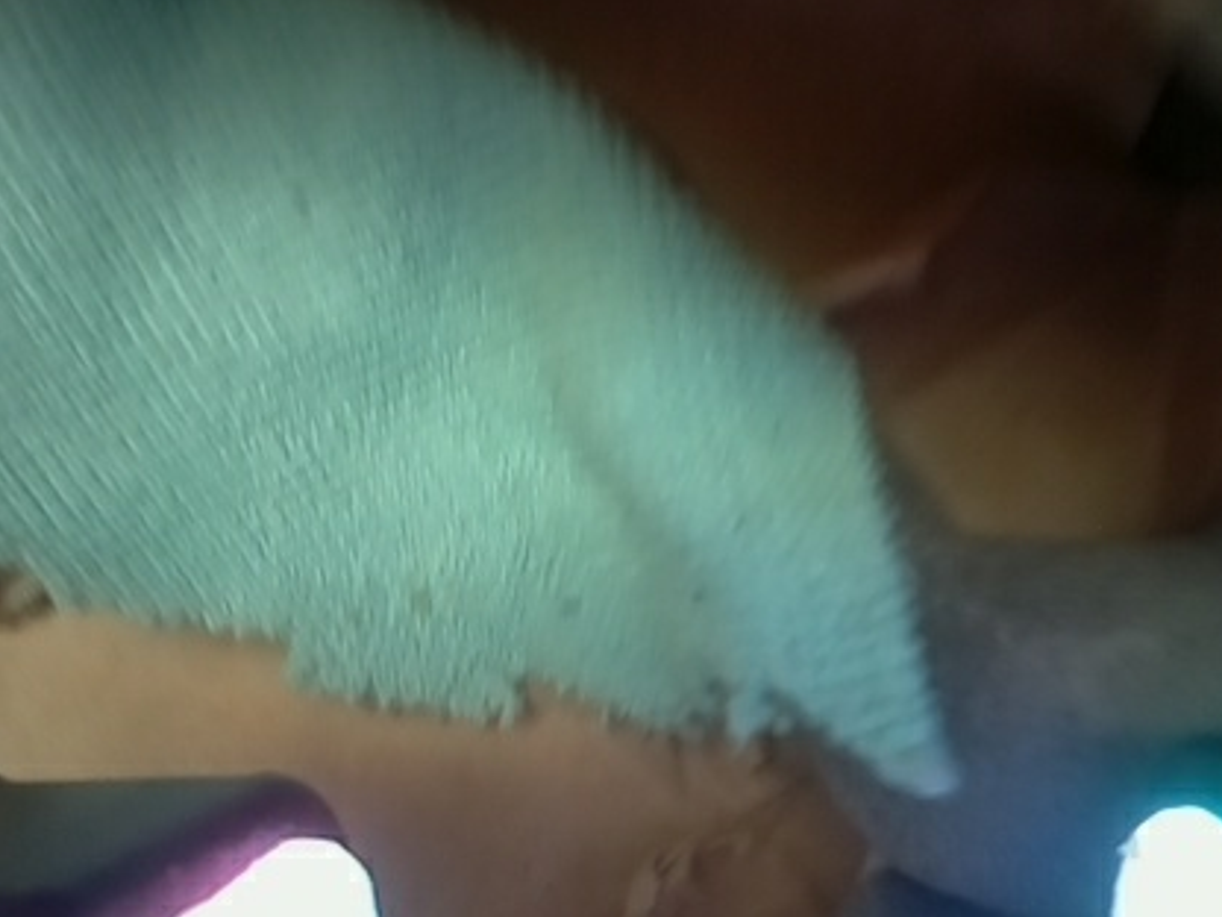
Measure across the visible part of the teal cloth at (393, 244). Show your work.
Real size ≈ 6.5 cm
Edges: (264, 636), (466, 25)
Apparent size = √((466 - 264)² + (636 - 25)²) = 644 px
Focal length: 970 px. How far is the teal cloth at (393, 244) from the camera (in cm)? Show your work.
Depth = focal length · real size / apparent size = 970 · 6.5 / 644 = 9.8 cm
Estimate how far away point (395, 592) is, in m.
0.104
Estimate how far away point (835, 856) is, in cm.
11.5
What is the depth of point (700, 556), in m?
0.082
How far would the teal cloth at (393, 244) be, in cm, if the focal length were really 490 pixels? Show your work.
Depth = focal length · real size / apparent size = 490 · 6.5 / 644 = 4.9 cm
